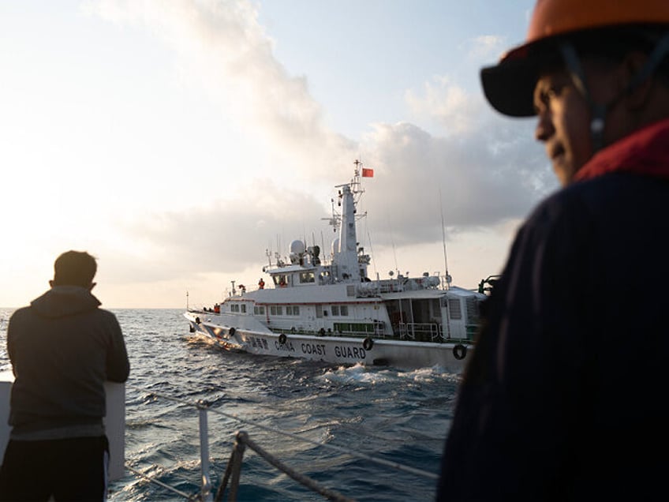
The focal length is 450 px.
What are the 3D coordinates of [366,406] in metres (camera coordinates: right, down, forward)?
(0.99, 4.81, 13.86)

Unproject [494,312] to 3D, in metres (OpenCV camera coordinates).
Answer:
(0.31, 0.12, 0.87)

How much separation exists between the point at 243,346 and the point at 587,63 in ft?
96.6

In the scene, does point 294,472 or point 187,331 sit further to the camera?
point 187,331

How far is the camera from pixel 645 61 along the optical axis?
99cm

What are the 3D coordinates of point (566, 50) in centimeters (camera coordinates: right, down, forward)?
(53, -46, 103)

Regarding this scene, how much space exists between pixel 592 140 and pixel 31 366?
2945 millimetres

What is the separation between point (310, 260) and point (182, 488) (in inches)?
751

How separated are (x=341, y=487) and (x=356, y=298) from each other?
1490 centimetres

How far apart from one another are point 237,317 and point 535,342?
96.9ft

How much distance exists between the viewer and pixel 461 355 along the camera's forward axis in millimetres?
17953

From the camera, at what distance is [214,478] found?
319 inches

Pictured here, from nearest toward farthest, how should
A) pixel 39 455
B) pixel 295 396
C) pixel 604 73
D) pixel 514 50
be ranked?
pixel 604 73 → pixel 514 50 → pixel 39 455 → pixel 295 396

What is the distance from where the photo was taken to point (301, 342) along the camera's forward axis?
24.0 m

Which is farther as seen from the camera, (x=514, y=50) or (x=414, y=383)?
(x=414, y=383)

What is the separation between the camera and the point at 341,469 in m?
8.83

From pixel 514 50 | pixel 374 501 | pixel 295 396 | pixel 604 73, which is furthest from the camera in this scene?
pixel 295 396

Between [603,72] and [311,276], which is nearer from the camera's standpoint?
[603,72]

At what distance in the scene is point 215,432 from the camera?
37.6ft

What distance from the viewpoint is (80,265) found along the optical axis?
2822 mm

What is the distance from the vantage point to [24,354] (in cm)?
259

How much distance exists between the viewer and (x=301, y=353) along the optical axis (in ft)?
79.1

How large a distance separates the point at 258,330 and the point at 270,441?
55.5ft
